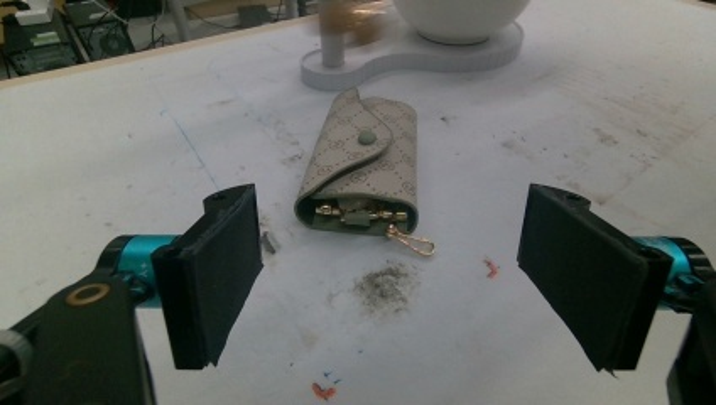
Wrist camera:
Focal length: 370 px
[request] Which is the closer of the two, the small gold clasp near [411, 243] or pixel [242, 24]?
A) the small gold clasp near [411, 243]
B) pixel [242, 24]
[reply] A)
